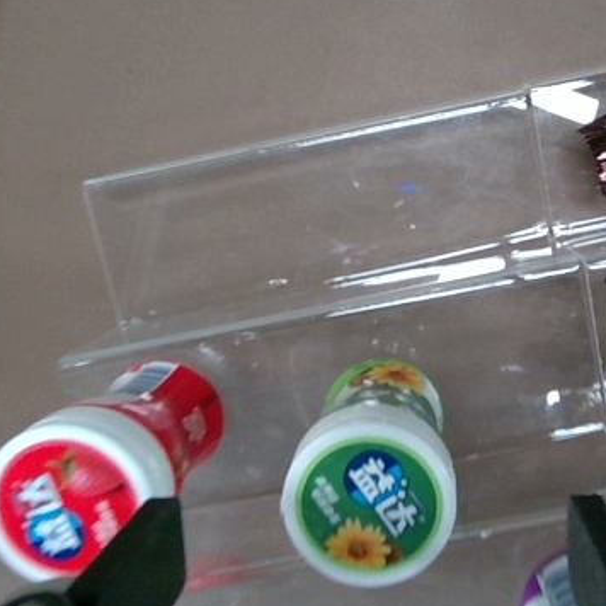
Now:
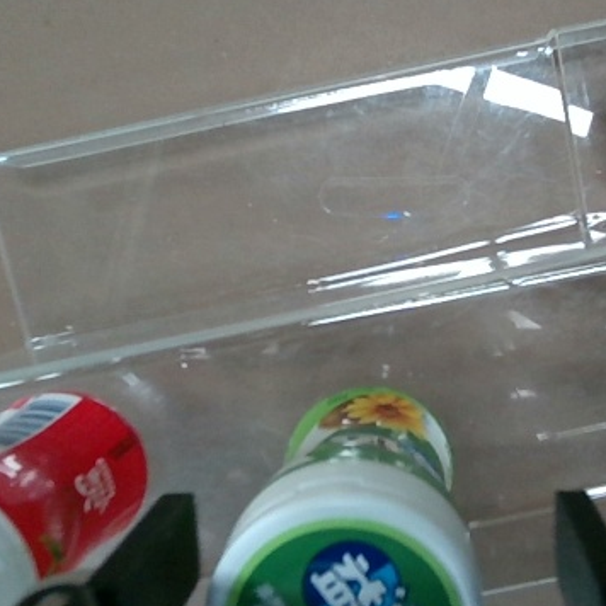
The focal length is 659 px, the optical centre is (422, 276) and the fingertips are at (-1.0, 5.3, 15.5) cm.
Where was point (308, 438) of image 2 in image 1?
[342, 392]
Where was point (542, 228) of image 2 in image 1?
[518, 238]
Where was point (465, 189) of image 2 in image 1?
[459, 207]
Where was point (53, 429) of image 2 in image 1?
[166, 386]
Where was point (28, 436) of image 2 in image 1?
[152, 390]
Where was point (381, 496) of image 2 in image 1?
[392, 424]
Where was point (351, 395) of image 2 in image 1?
[371, 364]
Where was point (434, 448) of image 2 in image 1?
[429, 401]
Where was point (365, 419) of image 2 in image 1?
[381, 380]
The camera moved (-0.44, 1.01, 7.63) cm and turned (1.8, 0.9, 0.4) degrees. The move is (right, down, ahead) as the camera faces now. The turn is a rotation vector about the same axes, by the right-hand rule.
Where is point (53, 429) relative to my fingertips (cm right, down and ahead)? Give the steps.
Same point in image 1: (166, 386)
Lens distortion: small
Without the rotation = (166, 386) rotated by (-1.8, -0.9, -0.4) degrees = (153, 410)
Disparity in x = 153 − 53 = 100 px
Pixels from centre = 153 − 422 = -269 px
Depth = (focal length × move right − pixels from centre × move ahead) / disparity = (659 × (-0.44) − (-269) × 7.63) / 100 = (-289.96 − (-2052.47)) / 100 = 1762.51 / 100 = 17.6 cm
Right of the camera = (x − centre x) × depth / focal length = (53 − 422) × 17.6 / 659 = -9.9 cm
Down from the camera = (y − centre y) × depth / focal length = (429 − 276) × 17.6 / 659 = 4.1 cm
From the fingertips = (right, down, depth) − fingertips = (-9.9, 4.1, 17.6) − (-1.0, 5.3, 15.5) = (-8.9, -1.2, 2.1) cm
Would closing now pinch that exact spot? no
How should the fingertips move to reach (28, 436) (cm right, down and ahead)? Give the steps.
Same point in image 1: (152, 390)
Lens distortion: small
Without the rotation = (152, 390) rotated by (-1.8, -0.9, -0.4) degrees = (139, 414)
Disparity in x = 139 − 28 = 111 px
Pixels from centre = 139 − 422 = -283 px
Depth = (focal length × move right − pixels from centre × move ahead) / disparity = (659 × (-0.44) − (-283) × 7.63) / 111 = (-289.96 − (-2159.29)) / 111 = 1869.33 / 111 = 16.8 cm
Right of the camera ≈ -10.2 cm
Down from the camera ≈ 4.1 cm
From the fingertips = (right, down, depth) − fingertips = (-10.2, 4.1, 16.8) − (-1.0, 5.3, 15.5) = (-9.2, -1.2, 1.3) cm
Would closing now pinch that exact spot? no
